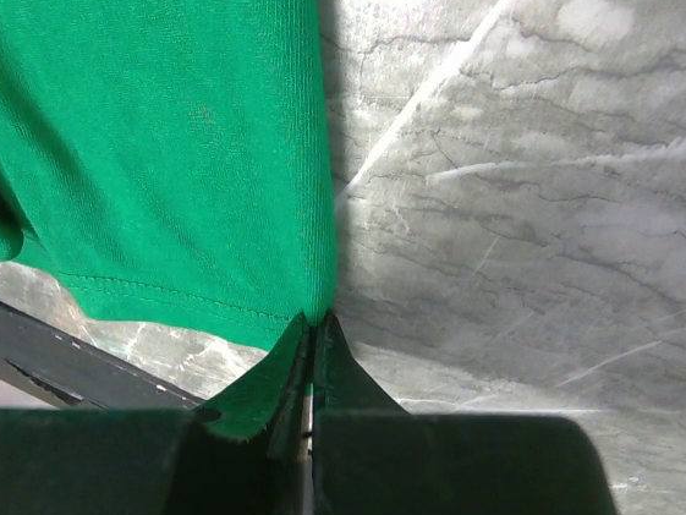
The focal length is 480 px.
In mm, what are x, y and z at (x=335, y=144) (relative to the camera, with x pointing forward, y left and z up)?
(104, 2, 24)

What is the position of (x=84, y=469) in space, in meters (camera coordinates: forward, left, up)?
(0.031, 0.017, -0.014)

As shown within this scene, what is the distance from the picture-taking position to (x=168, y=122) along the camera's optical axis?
119 mm

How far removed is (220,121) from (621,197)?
86 mm

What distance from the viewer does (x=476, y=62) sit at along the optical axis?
8.2 centimetres

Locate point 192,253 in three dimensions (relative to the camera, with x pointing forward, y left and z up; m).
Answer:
(0.151, 0.047, 0.001)

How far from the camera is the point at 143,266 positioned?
164 mm

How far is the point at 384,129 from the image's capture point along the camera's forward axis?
0.317ft

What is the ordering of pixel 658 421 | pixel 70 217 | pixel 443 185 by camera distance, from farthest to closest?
1. pixel 70 217
2. pixel 658 421
3. pixel 443 185

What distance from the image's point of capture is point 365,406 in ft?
0.257

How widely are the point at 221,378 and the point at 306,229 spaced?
0.116m

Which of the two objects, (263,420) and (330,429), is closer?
(330,429)

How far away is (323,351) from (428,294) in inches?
1.29

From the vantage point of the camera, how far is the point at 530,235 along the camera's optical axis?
101 millimetres

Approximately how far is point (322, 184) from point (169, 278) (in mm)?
82

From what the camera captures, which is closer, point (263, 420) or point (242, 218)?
point (263, 420)

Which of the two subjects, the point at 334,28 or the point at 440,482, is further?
the point at 334,28

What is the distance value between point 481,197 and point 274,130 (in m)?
0.046

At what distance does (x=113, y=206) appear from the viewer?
147mm

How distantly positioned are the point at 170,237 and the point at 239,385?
75 millimetres

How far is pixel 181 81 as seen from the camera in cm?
10.9

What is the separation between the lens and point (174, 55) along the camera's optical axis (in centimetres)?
10.5

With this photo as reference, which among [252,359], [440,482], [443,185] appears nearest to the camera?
[440,482]
